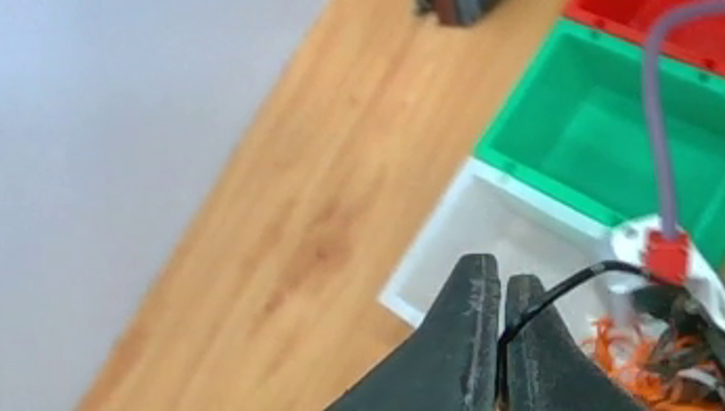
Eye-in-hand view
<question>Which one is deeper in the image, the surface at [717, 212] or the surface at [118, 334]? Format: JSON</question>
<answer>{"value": "surface at [118, 334]"}</answer>
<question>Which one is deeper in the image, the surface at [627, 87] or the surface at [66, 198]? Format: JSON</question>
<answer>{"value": "surface at [66, 198]"}</answer>
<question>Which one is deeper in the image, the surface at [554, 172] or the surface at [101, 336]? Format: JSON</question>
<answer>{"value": "surface at [101, 336]"}</answer>
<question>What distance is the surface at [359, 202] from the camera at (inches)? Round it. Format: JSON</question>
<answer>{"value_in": 30}</answer>
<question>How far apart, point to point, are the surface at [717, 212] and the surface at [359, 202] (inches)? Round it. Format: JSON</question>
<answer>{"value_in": 12}</answer>
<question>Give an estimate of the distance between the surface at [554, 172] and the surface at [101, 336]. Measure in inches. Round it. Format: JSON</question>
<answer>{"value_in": 17}</answer>
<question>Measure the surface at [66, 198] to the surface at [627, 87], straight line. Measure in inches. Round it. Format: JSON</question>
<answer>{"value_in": 18}</answer>
